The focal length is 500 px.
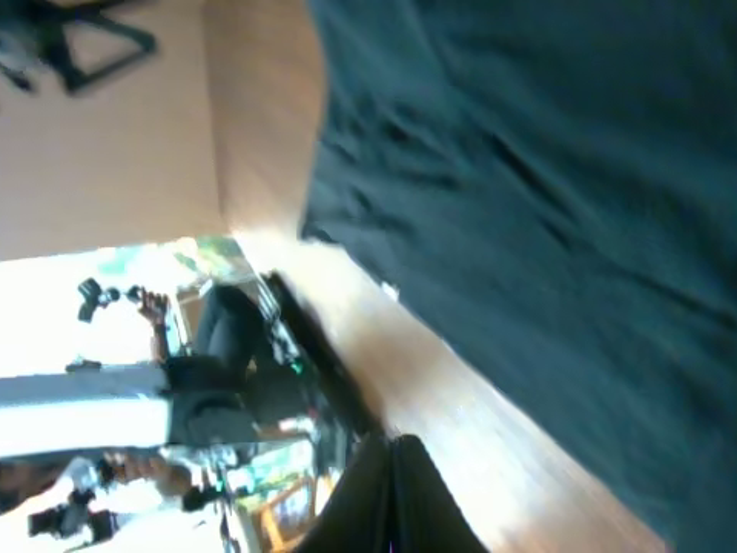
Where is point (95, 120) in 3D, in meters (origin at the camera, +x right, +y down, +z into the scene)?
(-0.434, -0.249, 0.809)

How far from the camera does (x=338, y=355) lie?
513mm

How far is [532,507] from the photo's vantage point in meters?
0.269

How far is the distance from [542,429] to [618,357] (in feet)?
0.221

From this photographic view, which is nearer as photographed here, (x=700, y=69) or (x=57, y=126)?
(x=700, y=69)

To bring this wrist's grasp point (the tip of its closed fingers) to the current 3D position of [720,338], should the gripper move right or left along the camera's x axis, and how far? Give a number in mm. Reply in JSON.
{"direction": "right", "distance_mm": 112}

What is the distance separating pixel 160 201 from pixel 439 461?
2.448ft

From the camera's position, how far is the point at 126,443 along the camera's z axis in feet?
1.472

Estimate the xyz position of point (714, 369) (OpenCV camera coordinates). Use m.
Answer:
(0.116, 0.031, 0.161)

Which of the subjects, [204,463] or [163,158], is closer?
[204,463]

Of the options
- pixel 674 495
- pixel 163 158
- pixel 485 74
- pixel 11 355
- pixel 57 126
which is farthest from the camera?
pixel 11 355

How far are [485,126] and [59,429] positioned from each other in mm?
414

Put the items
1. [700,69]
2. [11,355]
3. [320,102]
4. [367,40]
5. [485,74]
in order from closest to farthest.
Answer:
[700,69]
[485,74]
[367,40]
[320,102]
[11,355]

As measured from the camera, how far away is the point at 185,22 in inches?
32.21

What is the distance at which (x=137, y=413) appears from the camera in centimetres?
44.2

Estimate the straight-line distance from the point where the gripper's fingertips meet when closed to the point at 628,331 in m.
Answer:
0.135

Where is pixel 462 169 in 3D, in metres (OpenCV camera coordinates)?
(0.049, -0.055, 0.255)

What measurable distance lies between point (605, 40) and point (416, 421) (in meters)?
0.288

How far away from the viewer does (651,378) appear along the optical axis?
0.600 ft

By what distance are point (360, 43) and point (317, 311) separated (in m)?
0.315

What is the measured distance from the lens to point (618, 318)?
0.191 metres

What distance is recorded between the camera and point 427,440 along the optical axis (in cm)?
36.7

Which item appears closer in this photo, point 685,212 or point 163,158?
point 685,212

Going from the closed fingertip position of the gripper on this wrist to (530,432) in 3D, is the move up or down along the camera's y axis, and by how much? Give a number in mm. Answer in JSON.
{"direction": "down", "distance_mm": 48}

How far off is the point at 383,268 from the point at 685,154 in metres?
0.225

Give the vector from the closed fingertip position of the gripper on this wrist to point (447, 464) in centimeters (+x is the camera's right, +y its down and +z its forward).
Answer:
(5.2, 9.7, 25.2)

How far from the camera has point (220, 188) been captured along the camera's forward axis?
3.102ft
